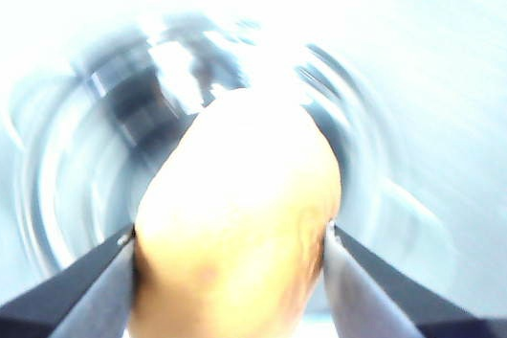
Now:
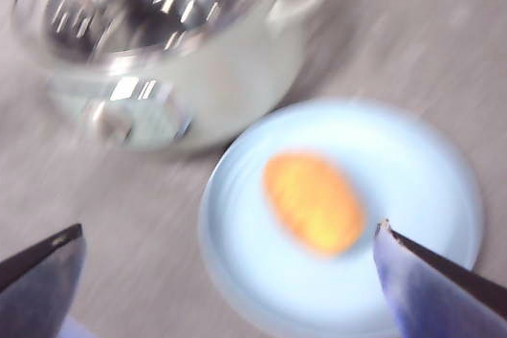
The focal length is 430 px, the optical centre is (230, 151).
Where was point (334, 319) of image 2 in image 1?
out of view
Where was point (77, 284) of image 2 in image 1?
on the gripper
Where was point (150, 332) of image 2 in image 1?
out of view
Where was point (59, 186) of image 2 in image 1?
hidden
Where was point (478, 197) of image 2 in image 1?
out of view
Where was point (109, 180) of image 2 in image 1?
hidden
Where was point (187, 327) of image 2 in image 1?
out of view
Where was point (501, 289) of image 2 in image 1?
on the gripper
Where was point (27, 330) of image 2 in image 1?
on the gripper
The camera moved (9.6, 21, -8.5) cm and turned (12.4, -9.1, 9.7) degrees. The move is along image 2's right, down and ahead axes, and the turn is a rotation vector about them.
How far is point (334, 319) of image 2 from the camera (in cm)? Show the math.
Same point in image 1: out of view, so can't triangulate
Depth ≈ 30.1 cm
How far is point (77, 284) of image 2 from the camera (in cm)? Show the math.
Same point in image 1: it moves with the camera, so can't triangulate
Depth ≈ 11.0 cm
